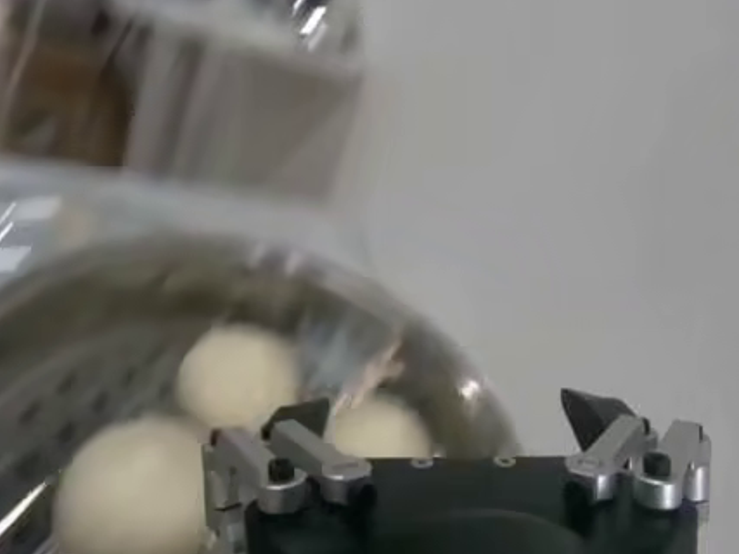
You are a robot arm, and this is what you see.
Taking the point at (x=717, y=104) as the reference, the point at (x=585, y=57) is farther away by 0.112 meters.
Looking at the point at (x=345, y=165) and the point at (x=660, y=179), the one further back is the point at (x=345, y=165).
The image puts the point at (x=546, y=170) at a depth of 0.594 meters.
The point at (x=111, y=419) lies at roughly 0.338 meters from the camera.
